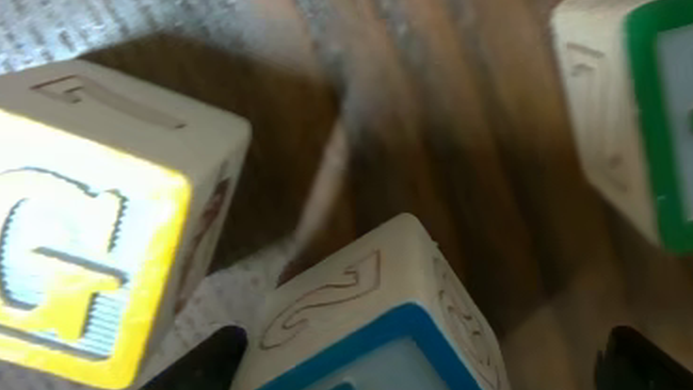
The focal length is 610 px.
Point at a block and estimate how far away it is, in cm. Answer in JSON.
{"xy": [74, 164], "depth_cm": 6.7}
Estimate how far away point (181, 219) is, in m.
0.07
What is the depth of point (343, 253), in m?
0.10
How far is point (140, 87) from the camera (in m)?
0.09
